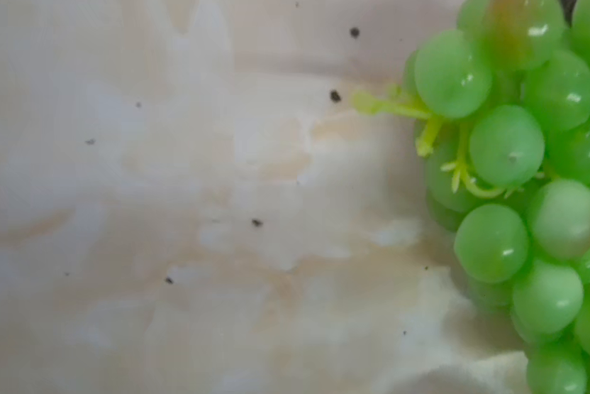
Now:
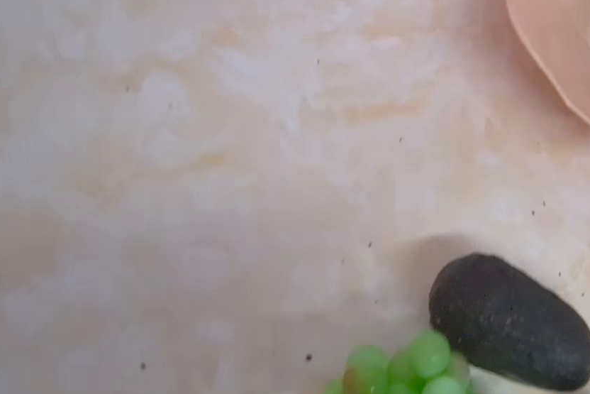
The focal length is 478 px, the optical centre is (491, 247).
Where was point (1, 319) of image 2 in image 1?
out of view
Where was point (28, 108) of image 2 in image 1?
out of view
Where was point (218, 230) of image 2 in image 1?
out of view
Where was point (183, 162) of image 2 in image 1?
out of view
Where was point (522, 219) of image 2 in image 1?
out of view
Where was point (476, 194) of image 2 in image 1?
out of view
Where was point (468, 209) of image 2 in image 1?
out of view
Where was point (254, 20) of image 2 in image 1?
out of view
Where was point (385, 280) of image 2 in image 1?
out of view
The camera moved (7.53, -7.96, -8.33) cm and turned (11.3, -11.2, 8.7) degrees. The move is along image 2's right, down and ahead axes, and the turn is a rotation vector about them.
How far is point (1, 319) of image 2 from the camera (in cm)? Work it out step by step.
In image 1: out of view, so can't triangulate
Depth ≈ 21.7 cm
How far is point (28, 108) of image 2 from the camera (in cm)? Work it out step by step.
In image 1: out of view, so can't triangulate
Depth ≈ 24.1 cm
